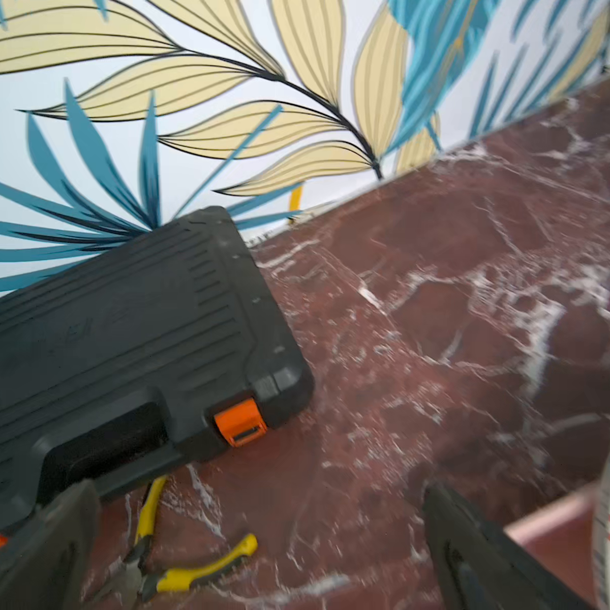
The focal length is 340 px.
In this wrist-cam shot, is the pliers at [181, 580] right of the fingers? no
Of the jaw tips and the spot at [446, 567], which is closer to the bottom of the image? The spot at [446, 567].
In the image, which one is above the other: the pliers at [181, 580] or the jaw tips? The jaw tips.
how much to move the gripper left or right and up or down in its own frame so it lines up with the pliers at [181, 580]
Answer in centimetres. Left: 6.0 centimetres, down: 21.5 centimetres.
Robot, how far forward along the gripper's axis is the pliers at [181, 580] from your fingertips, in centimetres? Approximately 8.6 centimetres.
